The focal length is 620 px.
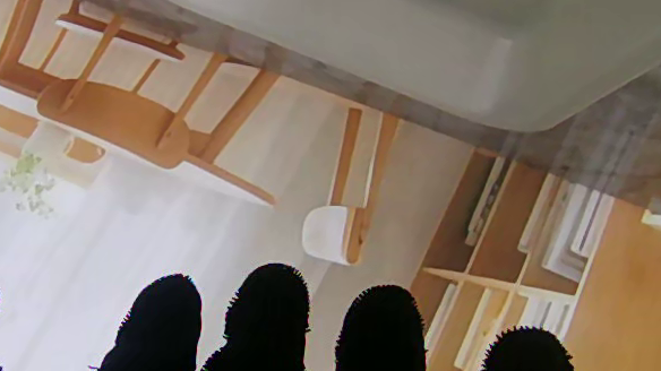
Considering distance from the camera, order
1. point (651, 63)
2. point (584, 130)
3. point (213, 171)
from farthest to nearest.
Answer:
point (213, 171) → point (584, 130) → point (651, 63)

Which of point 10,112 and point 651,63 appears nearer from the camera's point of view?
point 651,63

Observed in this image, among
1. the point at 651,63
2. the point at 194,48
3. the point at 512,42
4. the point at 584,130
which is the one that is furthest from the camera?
the point at 194,48

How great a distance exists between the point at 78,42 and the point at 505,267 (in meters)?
0.456

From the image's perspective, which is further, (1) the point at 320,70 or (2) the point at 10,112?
(2) the point at 10,112

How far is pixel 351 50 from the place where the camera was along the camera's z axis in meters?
0.328

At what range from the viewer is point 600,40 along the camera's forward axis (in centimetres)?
24.5

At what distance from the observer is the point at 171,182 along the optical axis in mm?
533

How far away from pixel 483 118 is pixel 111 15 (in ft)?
1.384

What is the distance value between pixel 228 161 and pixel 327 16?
0.242m

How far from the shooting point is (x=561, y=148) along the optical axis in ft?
1.540

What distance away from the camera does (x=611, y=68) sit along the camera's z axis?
0.230 metres

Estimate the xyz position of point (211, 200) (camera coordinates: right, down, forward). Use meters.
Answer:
(-0.104, 0.013, 0.526)

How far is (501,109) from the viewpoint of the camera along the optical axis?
0.320 meters

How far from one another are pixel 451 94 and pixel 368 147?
0.732 feet

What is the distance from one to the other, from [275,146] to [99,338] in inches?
8.79

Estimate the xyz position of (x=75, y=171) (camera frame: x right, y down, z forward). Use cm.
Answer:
(-23.5, -1.4, 54.2)

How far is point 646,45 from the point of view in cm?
20.9

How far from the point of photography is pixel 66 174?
0.541 metres

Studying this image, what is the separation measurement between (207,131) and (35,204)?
17.2 centimetres

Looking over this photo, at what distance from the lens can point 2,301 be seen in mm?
492

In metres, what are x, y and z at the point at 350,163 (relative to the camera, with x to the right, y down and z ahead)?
(0.014, -0.018, 0.541)

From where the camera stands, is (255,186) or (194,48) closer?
(255,186)
